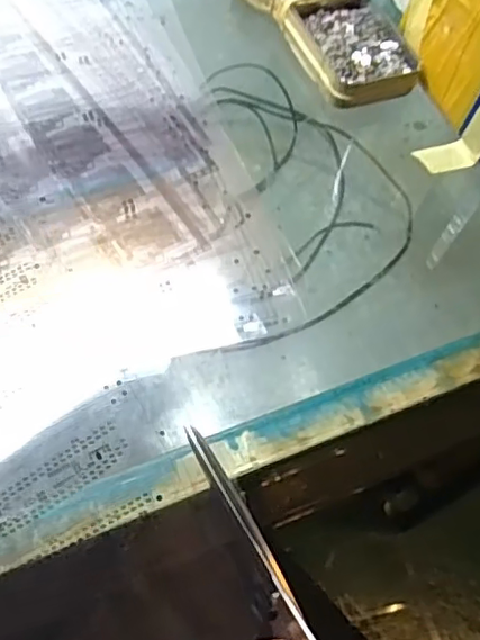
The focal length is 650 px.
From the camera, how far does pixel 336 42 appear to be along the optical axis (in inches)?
17.77

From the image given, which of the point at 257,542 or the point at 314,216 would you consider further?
the point at 314,216

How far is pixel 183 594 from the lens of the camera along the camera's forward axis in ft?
1.557

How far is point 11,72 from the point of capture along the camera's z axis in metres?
0.407

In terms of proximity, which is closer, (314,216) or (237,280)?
(237,280)

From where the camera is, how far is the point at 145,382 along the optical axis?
12.06 inches

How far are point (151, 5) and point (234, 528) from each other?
38.2 cm

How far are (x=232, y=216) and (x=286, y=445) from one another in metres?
0.135

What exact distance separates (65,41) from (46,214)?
149mm

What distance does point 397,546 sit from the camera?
3.665ft

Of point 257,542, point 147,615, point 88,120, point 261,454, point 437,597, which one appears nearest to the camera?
point 257,542

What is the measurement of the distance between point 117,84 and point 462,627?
1008 mm

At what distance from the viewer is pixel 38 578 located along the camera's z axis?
1.453ft

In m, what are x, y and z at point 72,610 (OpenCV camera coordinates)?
(-0.120, 0.208, 0.447)

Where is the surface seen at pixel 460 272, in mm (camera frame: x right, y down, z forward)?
(189, -40, 597)

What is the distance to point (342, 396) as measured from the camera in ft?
1.077

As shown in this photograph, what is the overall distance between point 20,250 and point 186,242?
0.088m

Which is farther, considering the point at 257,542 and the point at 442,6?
the point at 442,6

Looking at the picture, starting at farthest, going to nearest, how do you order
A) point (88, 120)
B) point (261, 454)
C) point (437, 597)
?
point (437, 597) > point (88, 120) > point (261, 454)

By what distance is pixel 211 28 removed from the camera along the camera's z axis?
0.748 meters

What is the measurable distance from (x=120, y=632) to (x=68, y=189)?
0.312 meters

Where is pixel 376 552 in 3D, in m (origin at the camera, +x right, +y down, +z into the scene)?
(0.227, 0.396, 1.119)

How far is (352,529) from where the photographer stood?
44.53 inches
